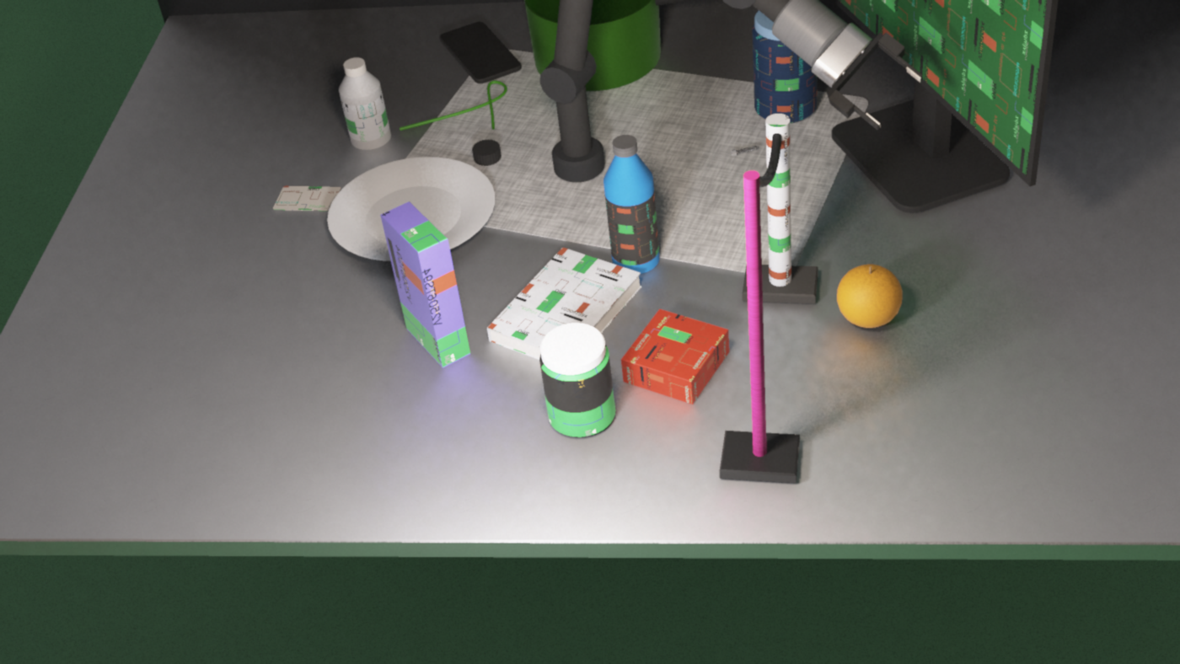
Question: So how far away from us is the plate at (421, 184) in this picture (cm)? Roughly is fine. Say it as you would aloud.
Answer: Two hundred twenty centimetres.

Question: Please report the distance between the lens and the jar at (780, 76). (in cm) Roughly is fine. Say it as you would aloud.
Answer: Two hundred seventeen centimetres.

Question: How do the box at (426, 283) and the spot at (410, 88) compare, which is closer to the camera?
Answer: The box at (426, 283).

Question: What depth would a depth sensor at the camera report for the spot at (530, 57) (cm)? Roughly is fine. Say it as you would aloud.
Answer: Two hundred forty-two centimetres.

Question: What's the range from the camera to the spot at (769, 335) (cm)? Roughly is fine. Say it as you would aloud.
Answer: One hundred ninety-one centimetres.

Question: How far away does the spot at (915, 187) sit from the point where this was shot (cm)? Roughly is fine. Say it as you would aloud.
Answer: Two hundred eight centimetres.

